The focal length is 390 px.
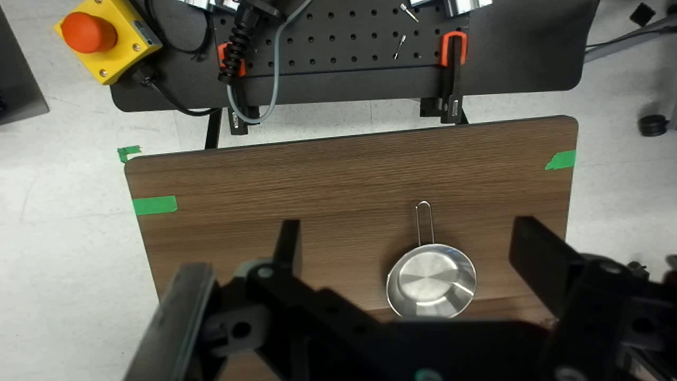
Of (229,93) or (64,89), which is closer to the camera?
(229,93)

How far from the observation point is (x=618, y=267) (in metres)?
0.118

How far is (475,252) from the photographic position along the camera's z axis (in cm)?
60.2

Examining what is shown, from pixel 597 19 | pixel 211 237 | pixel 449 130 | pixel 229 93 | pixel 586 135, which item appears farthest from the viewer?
pixel 586 135

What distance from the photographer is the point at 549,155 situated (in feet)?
1.817

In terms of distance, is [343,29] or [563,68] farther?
[563,68]

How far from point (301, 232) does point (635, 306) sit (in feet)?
1.622

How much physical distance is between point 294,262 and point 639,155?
1.575 meters

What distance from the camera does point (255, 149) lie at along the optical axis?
53.3 cm

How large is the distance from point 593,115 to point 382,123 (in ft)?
2.260

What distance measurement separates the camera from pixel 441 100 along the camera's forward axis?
1.670 ft

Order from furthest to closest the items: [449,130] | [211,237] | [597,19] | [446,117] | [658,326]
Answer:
[597,19], [211,237], [449,130], [446,117], [658,326]

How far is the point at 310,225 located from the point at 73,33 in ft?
1.169

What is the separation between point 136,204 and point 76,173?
877 millimetres

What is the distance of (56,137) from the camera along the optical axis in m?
1.192

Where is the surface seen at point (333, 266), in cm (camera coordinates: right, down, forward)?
(-0.7, 11.6, 59.8)

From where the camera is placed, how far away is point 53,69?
44.09 inches

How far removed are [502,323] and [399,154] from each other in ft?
1.494

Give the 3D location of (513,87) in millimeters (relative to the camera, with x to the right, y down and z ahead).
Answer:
(226, -134, 501)

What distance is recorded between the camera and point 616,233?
140.6cm

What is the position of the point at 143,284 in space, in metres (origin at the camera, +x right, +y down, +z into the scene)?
(-0.700, 0.337, 1.395)

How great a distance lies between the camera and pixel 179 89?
0.485 meters
